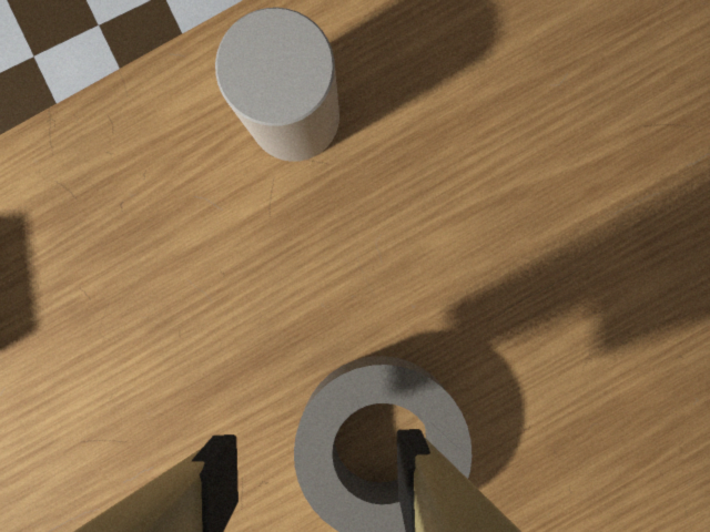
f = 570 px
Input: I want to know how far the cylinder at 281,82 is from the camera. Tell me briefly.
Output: Depth: 15.1 centimeters.
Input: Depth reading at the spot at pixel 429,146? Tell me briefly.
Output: Close to 20.0 centimeters.
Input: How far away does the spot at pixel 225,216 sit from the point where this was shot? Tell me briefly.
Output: Somewhere near 20.0 centimeters.
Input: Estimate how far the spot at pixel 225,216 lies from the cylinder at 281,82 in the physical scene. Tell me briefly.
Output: It comes to 6.3 centimeters.
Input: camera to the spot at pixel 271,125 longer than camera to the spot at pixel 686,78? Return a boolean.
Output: False
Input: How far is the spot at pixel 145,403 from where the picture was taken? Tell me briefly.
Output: Depth: 19.9 centimeters.
